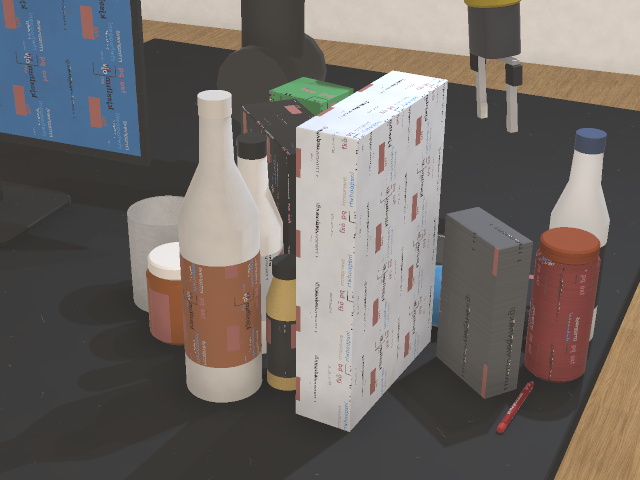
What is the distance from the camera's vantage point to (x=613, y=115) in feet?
5.876

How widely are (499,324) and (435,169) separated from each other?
16.2 centimetres

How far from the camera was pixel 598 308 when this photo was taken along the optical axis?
1.200 meters

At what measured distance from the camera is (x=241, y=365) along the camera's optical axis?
3.331ft

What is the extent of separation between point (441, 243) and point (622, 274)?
22.2 centimetres

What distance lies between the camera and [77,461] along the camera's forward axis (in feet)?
3.097

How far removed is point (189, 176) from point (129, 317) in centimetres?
40.4

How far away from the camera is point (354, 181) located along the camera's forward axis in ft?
2.867

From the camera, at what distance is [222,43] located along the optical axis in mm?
4567

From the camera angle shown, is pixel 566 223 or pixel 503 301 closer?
pixel 503 301

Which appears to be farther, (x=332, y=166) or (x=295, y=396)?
(x=295, y=396)

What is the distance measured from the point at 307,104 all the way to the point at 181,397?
1.220 feet

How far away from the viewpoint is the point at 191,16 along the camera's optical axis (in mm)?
4820

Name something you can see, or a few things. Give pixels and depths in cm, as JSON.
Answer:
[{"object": "bottle", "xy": [281, 324], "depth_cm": 101.4}, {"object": "jar", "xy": [562, 304], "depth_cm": 101.8}]

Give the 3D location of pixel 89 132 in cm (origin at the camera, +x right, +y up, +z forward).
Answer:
(-28.1, 13.1, 128.3)

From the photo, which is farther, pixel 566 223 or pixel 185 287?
pixel 566 223

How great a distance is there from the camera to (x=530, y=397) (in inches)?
40.98

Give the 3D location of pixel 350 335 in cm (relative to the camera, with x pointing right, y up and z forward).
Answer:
(2.7, -8.5, 94.0)
